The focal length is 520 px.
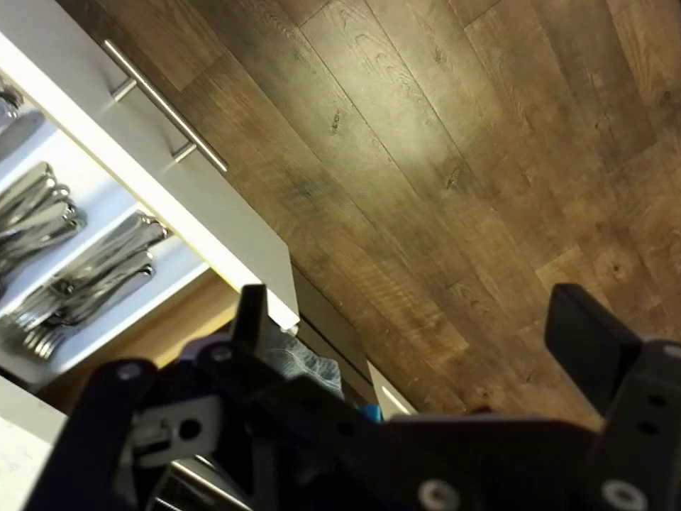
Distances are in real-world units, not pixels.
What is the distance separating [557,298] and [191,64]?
115.5 cm

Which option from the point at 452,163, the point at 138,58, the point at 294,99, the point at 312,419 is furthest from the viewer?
the point at 452,163

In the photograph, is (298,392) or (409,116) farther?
(409,116)

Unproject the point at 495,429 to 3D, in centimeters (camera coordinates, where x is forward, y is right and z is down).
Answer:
(9.6, 2.8, 3.2)

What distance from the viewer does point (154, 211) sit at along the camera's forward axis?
17.38 inches

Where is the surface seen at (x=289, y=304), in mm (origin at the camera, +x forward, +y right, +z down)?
(527, -53, 49)

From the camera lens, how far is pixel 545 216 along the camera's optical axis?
5.042 feet

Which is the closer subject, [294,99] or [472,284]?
[294,99]

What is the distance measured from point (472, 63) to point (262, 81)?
50.1 cm

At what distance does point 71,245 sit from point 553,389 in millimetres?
1861

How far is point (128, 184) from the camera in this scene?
42.2 centimetres

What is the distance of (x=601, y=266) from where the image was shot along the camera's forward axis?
1674 millimetres

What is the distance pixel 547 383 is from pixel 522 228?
0.71 meters

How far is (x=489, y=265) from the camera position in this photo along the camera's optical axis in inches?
63.04

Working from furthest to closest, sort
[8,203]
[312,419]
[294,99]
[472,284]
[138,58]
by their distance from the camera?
1. [472,284]
2. [294,99]
3. [138,58]
4. [8,203]
5. [312,419]

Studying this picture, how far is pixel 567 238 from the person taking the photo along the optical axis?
5.224 ft

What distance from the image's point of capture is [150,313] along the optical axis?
60.9 centimetres

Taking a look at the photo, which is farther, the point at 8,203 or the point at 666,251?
the point at 666,251

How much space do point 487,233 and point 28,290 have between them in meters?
1.26

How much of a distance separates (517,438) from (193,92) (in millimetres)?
1219

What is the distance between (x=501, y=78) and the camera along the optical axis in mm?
1291

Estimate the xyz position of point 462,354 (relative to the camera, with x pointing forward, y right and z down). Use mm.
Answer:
(1784, 410, 335)

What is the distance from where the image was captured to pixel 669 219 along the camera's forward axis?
63.61 inches
